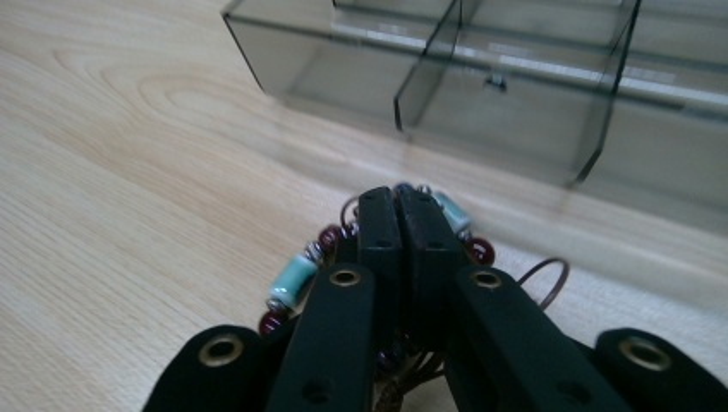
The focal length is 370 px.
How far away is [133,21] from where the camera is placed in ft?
0.71

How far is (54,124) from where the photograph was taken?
181 mm

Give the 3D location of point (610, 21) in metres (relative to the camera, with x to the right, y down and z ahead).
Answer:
(0.104, -0.078, 0.156)

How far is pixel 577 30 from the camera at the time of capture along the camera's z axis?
0.16m

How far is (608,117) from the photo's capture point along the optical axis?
0.09 m

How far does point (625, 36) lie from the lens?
136 millimetres

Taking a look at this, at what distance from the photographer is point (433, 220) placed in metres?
0.08

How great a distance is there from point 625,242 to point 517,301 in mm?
71

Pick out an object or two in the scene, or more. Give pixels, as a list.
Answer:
- beaded bracelet (292, 278)

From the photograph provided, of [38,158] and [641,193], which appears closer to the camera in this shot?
[641,193]

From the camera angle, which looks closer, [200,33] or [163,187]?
[163,187]

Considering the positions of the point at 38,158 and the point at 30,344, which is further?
the point at 38,158

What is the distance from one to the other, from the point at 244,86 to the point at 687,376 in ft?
0.58

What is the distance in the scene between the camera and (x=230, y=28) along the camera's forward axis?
0.12 meters

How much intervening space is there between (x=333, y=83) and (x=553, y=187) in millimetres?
81

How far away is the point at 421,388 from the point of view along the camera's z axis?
8.6 cm

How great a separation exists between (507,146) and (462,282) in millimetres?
65

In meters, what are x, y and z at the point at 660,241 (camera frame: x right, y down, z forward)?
(0.088, 0.011, 0.110)
